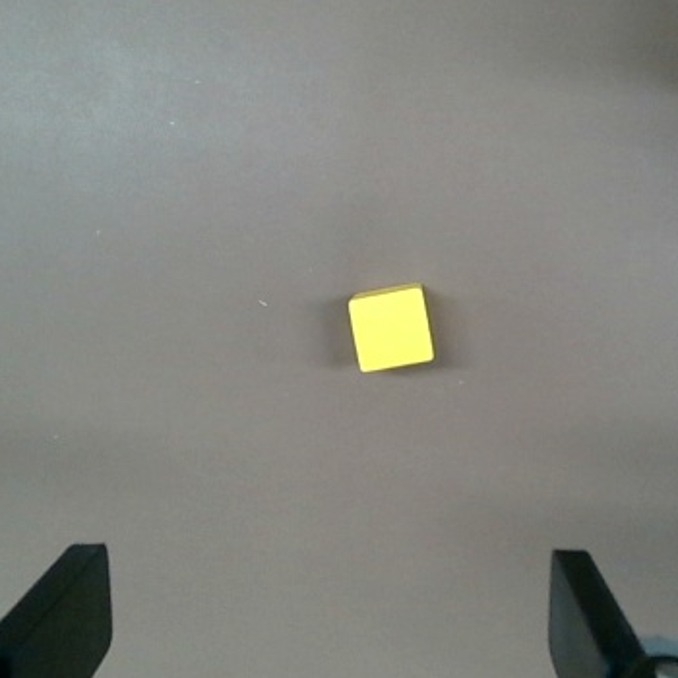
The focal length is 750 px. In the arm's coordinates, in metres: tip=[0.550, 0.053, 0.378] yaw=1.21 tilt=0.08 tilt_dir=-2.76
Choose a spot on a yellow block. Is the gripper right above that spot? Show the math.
Yellow block: pixel (392, 336)
Spot straight below the gripper: (391, 355)
Offset right in the picture ≈ 0.000 m
Offset up in the picture ≈ 0.013 m
Picture right, in the arm's axes = (cos(yaw), sin(yaw)) = (cos(1.21), sin(1.21)) = (0.353, 0.936)
Picture up, in the arm's axes = (-sin(yaw), cos(yaw)) = (-0.936, 0.353)
Move = offset right * picture right + offset up * picture up = 0.000 * (0.353, 0.936) + 0.013 * (-0.936, 0.353) = (-0.012, 0.005) m
Target = tip + move = (0.550, 0.053) + (-0.012, 0.005) = (0.538, 0.058) m
Distance to move = sqrt((-0.012)^2 + 0.005^2) = 0.013 m
Lined up (within 0.02 m)? 0.013 < 0.02, so yes
